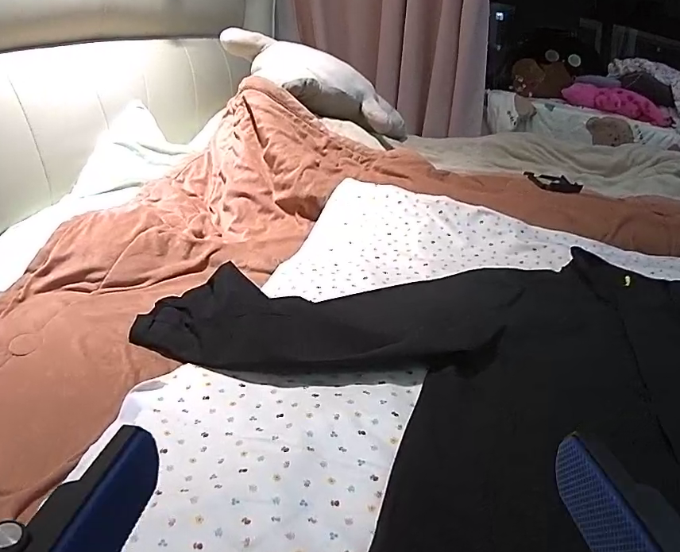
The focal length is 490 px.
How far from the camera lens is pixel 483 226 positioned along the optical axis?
861 millimetres

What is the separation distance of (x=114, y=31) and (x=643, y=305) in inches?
48.02

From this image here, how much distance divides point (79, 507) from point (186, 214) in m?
0.82

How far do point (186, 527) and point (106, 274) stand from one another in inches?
18.13

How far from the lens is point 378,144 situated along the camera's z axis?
107.8 cm

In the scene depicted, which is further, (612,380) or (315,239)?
(315,239)

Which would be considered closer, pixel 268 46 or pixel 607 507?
pixel 607 507

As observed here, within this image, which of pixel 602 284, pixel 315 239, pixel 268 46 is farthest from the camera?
pixel 268 46

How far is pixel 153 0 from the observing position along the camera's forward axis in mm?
1051

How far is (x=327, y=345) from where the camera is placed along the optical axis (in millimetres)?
521

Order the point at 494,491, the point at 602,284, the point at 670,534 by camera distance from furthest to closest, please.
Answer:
the point at 602,284 → the point at 494,491 → the point at 670,534

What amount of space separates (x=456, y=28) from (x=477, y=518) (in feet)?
4.96

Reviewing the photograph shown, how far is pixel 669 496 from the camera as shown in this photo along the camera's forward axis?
12.47 inches

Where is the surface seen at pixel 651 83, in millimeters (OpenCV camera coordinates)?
(1197, -755, 1506)

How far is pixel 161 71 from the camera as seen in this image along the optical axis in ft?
3.68

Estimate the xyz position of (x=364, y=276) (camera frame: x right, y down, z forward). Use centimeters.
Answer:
(3.6, 0.1, 73.5)

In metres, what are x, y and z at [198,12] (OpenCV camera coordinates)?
(-0.419, -0.780, 1.254)

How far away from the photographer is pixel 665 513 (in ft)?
0.21

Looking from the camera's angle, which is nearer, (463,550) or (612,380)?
(463,550)

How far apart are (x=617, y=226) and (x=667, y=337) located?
0.35 m

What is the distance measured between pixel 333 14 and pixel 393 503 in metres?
1.61

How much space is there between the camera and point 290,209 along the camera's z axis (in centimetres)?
91.5

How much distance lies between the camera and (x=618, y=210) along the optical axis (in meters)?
0.86
